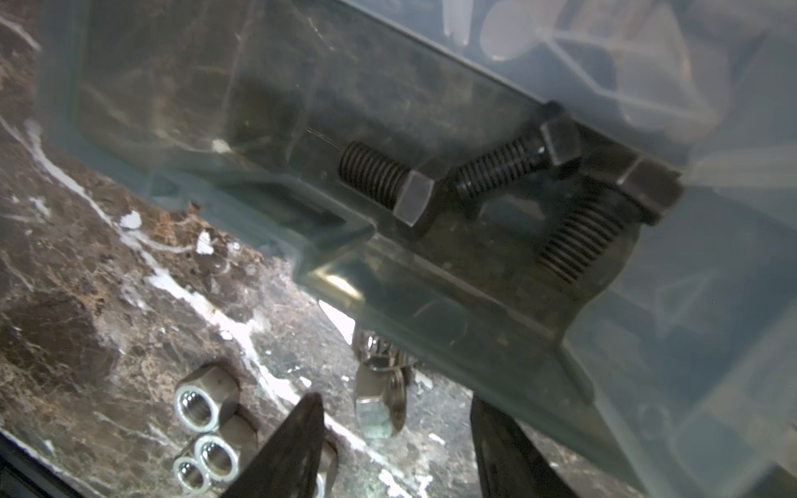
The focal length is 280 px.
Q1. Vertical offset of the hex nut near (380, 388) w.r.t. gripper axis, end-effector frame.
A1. 0.2 inches up

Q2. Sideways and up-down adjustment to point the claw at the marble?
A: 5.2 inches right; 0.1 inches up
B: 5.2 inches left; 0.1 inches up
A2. B

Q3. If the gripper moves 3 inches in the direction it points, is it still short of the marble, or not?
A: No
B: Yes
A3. A

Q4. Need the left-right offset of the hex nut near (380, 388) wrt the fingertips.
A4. 0.2 inches left

